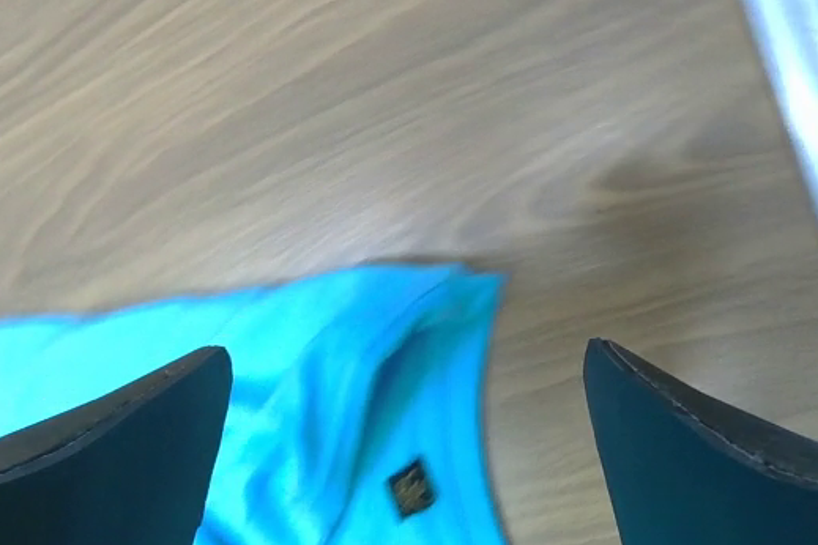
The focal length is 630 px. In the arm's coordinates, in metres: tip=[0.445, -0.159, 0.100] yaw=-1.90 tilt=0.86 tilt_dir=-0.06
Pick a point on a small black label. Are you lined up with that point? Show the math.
Small black label: pixel (412, 487)
Spot straight below the gripper: (476, 322)
Error right in the picture ≈ -0.025 m
Error up in the picture ≈ -0.061 m
Picture right, in the arm's axes = (cos(yaw), sin(yaw)) = (cos(-1.90), sin(-1.90)) = (-0.323, -0.946)
Picture up, in the arm's axes = (-sin(yaw), cos(yaw)) = (0.946, -0.323)
Move = error right × picture right + error up × picture up = -0.025 × (-0.323, -0.946) + (-0.061) × (0.946, -0.323) = (-0.050, 0.043) m
Goal = tip + move = (0.445, -0.159) + (-0.050, 0.043) = (0.395, -0.116) m
Distance to move = √((-0.050)² + 0.043²) = 0.066 m
Lined up (within 0.02 m)? 0.066 ≥ 0.02, so no
